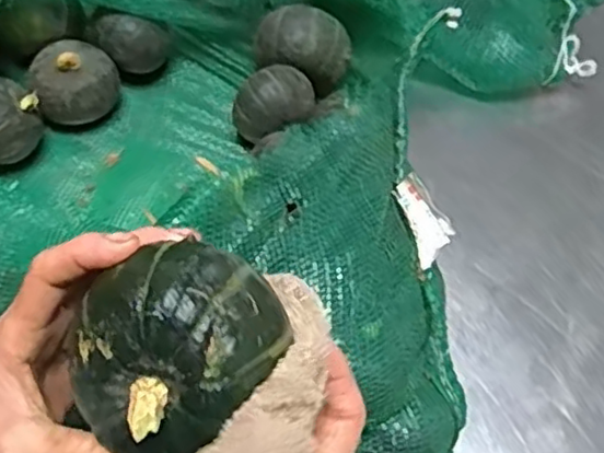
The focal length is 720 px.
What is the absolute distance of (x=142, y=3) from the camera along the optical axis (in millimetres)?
688

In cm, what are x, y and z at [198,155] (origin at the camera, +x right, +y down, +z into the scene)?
(-10.4, -7.1, 71.6)

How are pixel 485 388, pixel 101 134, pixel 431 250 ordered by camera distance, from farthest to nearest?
pixel 101 134 → pixel 485 388 → pixel 431 250

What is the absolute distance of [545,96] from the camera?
2.664ft

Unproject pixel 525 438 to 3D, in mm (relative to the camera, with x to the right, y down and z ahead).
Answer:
(191, 182, 631)

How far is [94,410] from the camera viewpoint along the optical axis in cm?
27.7

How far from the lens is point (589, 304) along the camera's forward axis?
0.706m

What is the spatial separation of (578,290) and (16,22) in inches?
23.63

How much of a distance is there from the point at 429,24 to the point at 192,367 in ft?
1.589

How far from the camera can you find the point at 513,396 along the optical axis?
0.645 metres

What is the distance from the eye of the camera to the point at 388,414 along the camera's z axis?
1.758ft

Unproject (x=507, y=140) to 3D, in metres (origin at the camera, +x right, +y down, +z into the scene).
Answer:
(0.214, -0.090, 0.772)

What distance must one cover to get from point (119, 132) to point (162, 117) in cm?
4.6

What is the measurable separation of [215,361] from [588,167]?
61.8 cm

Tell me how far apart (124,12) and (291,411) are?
52.5 centimetres

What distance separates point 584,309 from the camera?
702 millimetres

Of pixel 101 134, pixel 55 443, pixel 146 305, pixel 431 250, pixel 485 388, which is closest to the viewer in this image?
pixel 146 305

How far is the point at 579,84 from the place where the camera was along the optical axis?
0.818m

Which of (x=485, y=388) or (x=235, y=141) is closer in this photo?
(x=485, y=388)

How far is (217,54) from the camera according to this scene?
74.8cm

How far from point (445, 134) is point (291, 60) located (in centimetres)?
18.1

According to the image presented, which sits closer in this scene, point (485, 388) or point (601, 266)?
point (485, 388)
